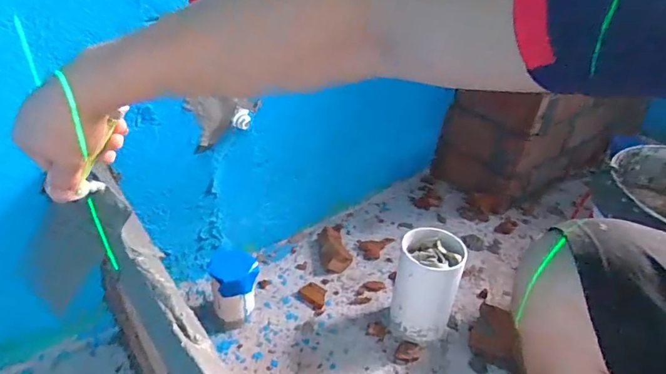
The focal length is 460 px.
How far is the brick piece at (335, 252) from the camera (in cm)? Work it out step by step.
Edge pixels: (333, 227), (333, 273)
True span ≈ 10.4 cm
Span in the image = 273 − 227 = 46 px
Depth = focal length × true span ÷ span in the image = 460 × 10.4 ÷ 46 = 104.0 cm
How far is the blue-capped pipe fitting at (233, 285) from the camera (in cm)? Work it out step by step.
Edge pixels: (233, 248), (233, 323)
True span ≈ 13.5 cm
Span in the image = 323 − 248 = 75 px
Depth = focal length × true span ÷ span in the image = 460 × 13.5 ÷ 75 = 82.8 cm
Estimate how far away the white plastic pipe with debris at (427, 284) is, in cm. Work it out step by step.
Edge pixels: (437, 228), (418, 341)
True span ≈ 21.2 cm
Span in the image = √((437 − 418)² + (341 − 228)²) = 115 px
Depth = focal length × true span ÷ span in the image = 460 × 21.2 ÷ 115 = 84.8 cm
